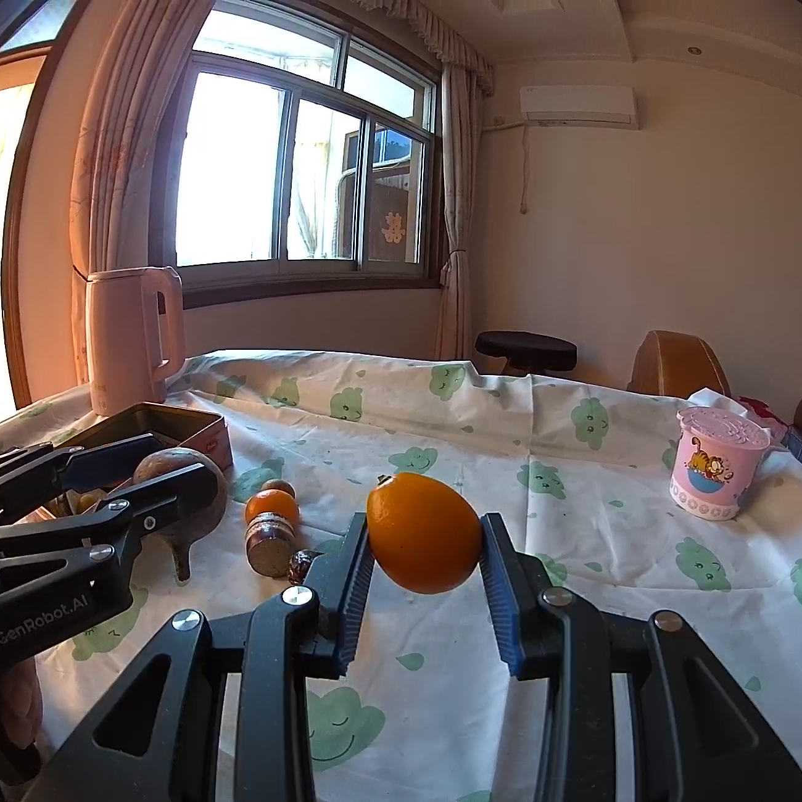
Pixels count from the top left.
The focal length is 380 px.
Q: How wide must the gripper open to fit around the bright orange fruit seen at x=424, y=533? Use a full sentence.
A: Width-wise, the bright orange fruit seen at x=424, y=533 comes in at 3.3 cm.
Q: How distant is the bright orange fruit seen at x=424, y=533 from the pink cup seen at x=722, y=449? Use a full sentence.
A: The straight-line distance between the pink cup seen at x=722, y=449 and the bright orange fruit seen at x=424, y=533 is 29.8 cm.
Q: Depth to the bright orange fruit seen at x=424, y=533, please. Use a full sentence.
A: The distance between the camera and the bright orange fruit seen at x=424, y=533 comes out to 10.1 cm.
